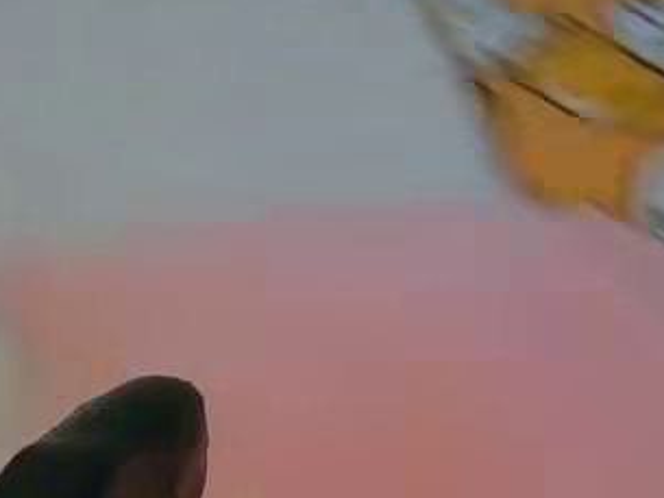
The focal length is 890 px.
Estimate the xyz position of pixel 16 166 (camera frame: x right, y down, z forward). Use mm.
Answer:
(-159, -41, 471)

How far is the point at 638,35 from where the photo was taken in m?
0.66

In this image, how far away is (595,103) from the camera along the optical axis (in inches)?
22.40

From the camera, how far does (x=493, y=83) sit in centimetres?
58.5

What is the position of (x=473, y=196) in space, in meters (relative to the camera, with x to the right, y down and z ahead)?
(0.079, -0.028, 0.491)

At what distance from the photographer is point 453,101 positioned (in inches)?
22.56

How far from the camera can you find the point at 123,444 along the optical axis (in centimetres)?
8.3

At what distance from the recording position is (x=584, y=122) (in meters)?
0.55

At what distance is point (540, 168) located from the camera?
508 mm

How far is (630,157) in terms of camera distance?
517 mm

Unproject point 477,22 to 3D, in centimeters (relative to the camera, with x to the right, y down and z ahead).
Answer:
(10.8, -16.4, 65.7)

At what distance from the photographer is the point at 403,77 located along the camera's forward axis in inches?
23.21
